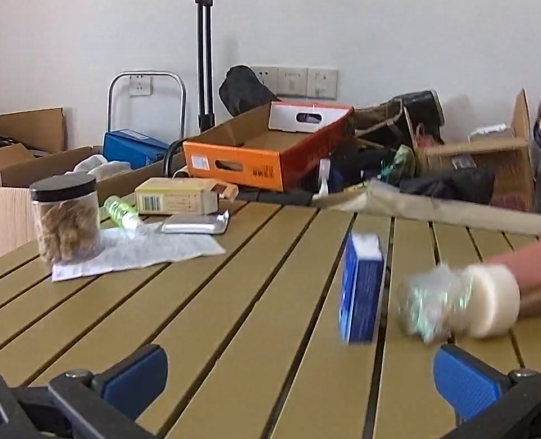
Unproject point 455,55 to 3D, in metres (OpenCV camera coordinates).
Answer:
(0.508, -0.469, 1.026)

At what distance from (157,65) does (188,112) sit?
0.20 m

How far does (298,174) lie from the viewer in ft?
2.52

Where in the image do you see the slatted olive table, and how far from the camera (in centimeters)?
(248, 308), 38.4 centimeters

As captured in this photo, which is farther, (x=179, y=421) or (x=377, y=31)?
(x=377, y=31)

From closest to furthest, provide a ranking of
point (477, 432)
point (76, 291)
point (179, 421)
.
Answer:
point (477, 432) → point (179, 421) → point (76, 291)

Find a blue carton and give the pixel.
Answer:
[362, 289]

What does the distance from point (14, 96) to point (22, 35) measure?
25.3 centimetres

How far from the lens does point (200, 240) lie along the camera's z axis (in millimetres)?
539

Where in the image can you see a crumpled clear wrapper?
[431,300]

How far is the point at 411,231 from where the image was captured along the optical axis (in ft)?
1.92

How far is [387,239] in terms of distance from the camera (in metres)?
0.56

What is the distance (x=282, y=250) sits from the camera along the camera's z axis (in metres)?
0.52

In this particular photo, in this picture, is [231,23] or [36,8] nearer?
[231,23]

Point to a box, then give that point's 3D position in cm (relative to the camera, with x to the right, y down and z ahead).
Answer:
[178,196], at (-13.9, -3.5, 62.3)

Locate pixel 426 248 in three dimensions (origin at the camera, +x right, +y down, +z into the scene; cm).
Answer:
(20.6, 3.7, 52.8)

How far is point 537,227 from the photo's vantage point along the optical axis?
1.969 feet

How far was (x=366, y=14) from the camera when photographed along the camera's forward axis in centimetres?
106.7

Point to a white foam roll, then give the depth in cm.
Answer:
(493,300), 29.8 cm

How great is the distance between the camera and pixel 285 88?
119.8 cm

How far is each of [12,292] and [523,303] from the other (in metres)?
0.52

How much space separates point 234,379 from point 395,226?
15.91 inches

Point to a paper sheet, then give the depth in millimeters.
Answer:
(136,252), 496 millimeters
